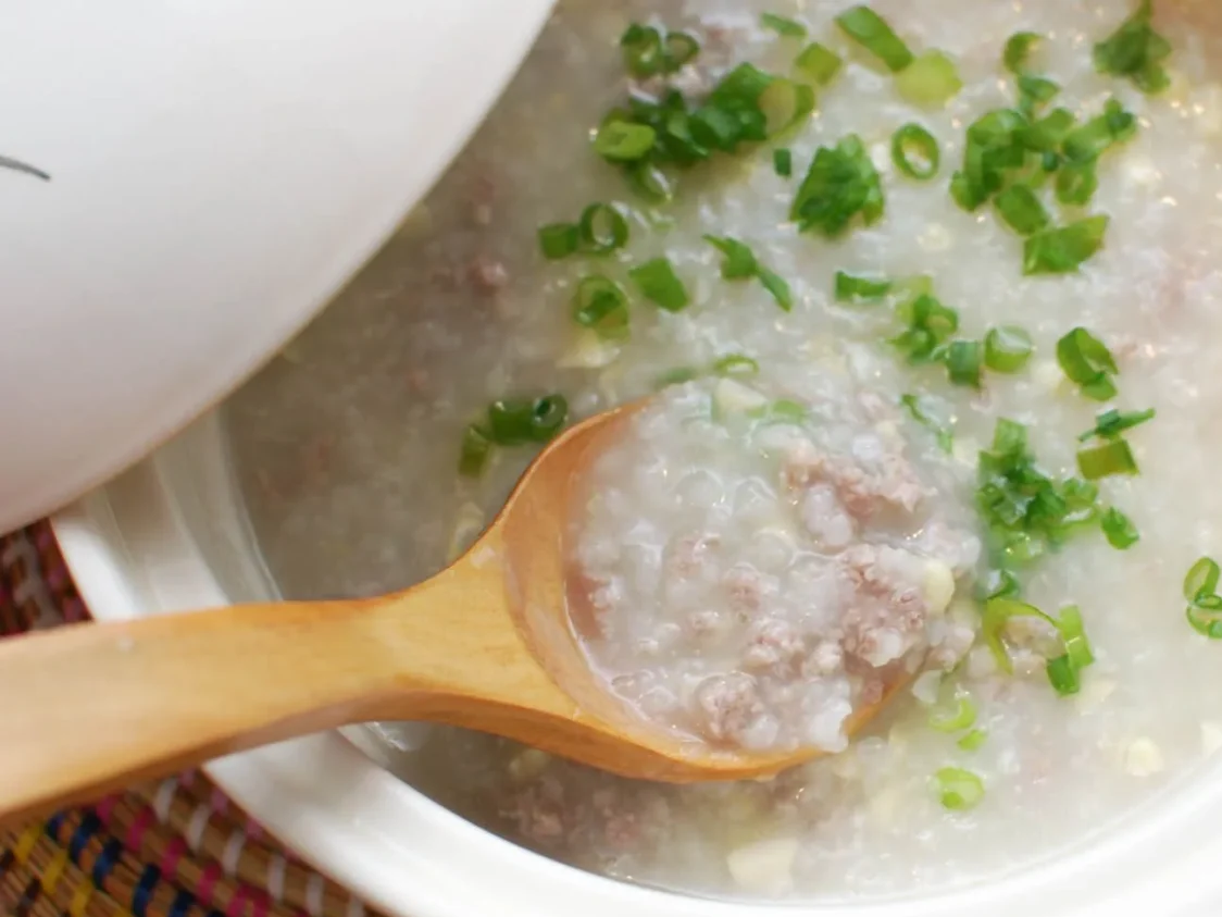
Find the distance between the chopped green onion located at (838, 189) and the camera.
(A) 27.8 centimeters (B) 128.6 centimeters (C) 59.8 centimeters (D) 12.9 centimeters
A
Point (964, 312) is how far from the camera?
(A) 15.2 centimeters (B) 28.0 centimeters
B
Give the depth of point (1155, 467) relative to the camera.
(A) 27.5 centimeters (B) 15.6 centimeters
A
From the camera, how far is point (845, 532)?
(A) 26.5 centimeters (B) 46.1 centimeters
A
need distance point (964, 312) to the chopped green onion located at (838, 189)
2.3 centimeters
